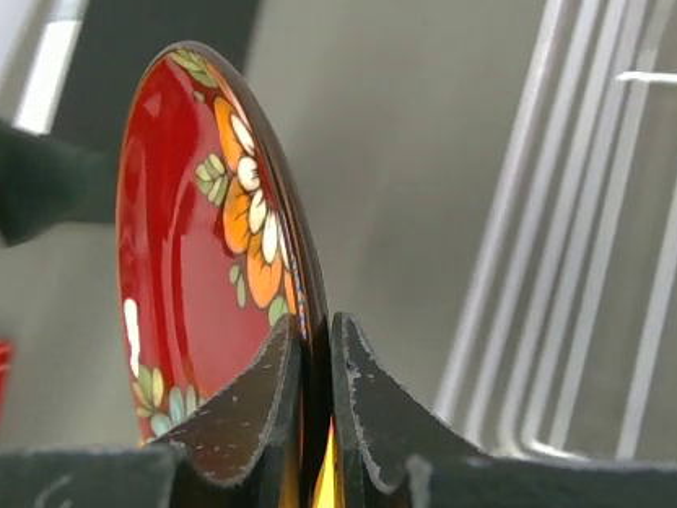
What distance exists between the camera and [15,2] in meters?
0.70

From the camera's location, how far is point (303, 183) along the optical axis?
1.412 ft

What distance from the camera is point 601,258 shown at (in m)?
0.33

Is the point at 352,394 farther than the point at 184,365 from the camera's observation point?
No

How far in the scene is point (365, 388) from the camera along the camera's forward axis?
9.8 centimetres

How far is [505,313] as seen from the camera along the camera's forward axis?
0.34m

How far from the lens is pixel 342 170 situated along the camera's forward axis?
41.7cm

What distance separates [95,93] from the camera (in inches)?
21.75

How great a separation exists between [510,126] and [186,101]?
0.23 m

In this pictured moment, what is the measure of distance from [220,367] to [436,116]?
252mm

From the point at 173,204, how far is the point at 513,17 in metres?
0.27

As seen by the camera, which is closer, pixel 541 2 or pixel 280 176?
pixel 280 176

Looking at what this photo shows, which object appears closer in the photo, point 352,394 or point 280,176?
point 352,394

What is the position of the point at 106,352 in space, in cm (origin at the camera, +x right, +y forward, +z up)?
(-17.4, 47.7, -7.4)

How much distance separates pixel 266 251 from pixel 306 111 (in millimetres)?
300

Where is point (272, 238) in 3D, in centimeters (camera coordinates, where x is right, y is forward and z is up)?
(-1.6, 15.7, 0.4)

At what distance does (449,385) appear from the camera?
1.145 feet
